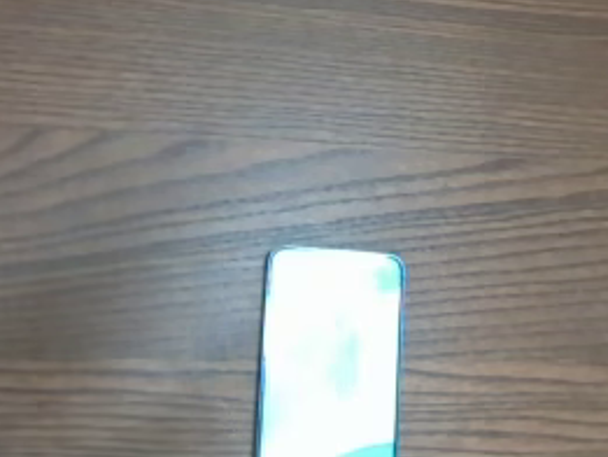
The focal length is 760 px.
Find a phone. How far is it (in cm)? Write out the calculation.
Position in the image: (331, 294)
Edge pixels: (259, 400), (396, 405)
Apparent size = √((396 - 259)² + (405 - 400)²) = 137 px
Real size ≈ 7.4 cm
Distance from the camera = focal length × real size / apparent size = 760 × 7.4 / 137 = 41.1 cm
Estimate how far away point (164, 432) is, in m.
0.388
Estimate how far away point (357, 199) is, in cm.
43.1
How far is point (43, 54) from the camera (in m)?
0.402
